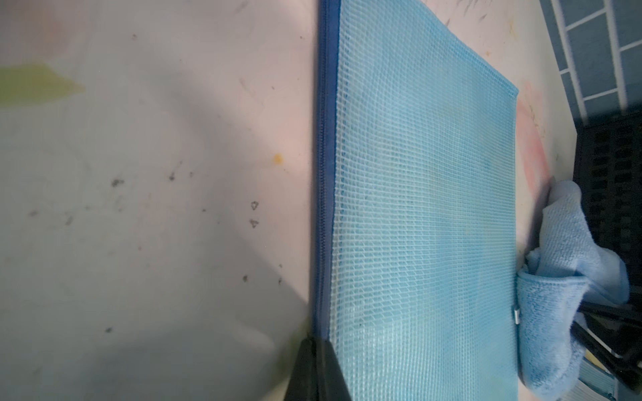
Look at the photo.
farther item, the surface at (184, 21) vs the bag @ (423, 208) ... the bag @ (423, 208)
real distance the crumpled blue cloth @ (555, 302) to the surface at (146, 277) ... 30.8 centimetres
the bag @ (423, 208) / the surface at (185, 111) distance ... 12.4 centimetres
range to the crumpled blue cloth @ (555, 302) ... 20.4 centimetres
